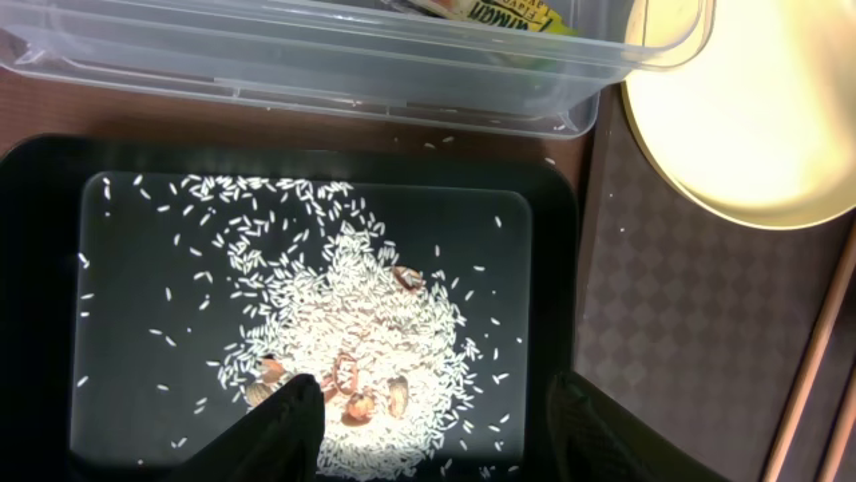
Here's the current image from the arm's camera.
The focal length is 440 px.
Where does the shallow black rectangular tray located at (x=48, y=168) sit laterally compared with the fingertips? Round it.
18 cm to the left.
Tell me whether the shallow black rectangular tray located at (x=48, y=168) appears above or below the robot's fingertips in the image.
Above.
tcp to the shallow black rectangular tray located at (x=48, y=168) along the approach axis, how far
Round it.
About 13 cm.
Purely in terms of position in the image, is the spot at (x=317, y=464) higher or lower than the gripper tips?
Lower.
